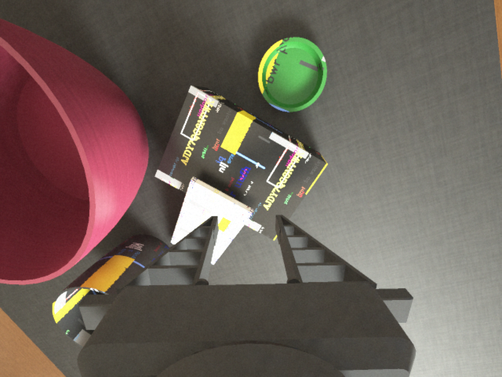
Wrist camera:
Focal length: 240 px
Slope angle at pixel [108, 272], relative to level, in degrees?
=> 89 deg.
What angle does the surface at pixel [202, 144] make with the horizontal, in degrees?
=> 0 deg.
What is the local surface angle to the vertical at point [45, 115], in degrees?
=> 90 deg.
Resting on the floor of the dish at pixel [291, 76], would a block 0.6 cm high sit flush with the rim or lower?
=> Yes.
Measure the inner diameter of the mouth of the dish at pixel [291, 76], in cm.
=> 4.8 cm.
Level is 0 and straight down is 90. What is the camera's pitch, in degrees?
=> 68 deg.
